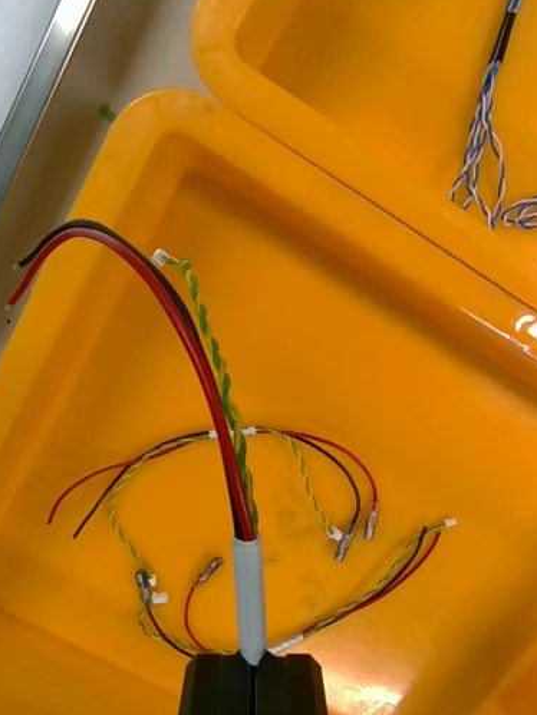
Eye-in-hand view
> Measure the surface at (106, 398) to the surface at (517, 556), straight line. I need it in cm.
24.0 cm
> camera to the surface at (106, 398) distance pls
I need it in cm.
28.9 cm
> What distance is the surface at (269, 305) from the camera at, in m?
0.281 m
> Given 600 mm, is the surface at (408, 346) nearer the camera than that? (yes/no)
yes
